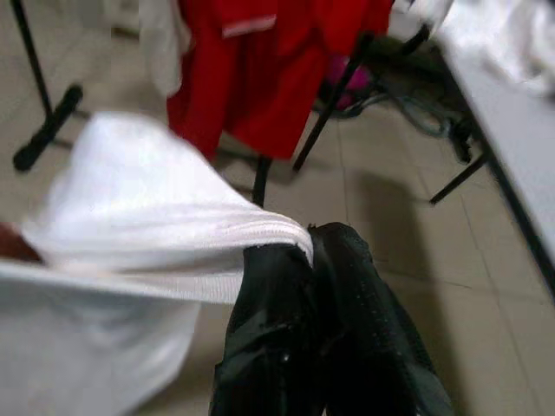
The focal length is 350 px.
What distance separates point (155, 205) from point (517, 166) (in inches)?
13.49

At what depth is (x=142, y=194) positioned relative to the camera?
0.108 metres

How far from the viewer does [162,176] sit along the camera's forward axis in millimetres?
112

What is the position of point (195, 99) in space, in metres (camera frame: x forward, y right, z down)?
(0.801, -0.192, -0.245)

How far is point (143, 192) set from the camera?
0.108m

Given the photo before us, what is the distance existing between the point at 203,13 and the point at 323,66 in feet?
0.847

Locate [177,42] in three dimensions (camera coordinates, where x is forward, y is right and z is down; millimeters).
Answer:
(680, -200, -320)

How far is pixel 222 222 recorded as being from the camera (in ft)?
0.310

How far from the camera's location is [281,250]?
0.243ft

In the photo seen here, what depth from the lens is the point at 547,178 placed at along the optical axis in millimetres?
328

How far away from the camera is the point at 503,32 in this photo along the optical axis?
0.465 meters

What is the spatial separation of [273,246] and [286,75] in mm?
755

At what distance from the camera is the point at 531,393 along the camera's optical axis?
93.3 cm

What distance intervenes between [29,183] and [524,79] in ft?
3.440

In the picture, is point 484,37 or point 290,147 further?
point 290,147

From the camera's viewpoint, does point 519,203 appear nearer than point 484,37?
Yes

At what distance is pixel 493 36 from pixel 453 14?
65mm

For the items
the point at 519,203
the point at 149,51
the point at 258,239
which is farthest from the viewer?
the point at 149,51

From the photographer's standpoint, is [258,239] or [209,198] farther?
[209,198]

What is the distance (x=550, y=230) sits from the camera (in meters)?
0.280

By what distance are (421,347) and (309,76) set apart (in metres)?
0.754

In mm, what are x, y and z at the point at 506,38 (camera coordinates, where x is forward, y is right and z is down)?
(463, 304, -223)

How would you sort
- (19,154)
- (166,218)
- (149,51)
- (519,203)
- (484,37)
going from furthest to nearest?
(19,154)
(149,51)
(484,37)
(519,203)
(166,218)
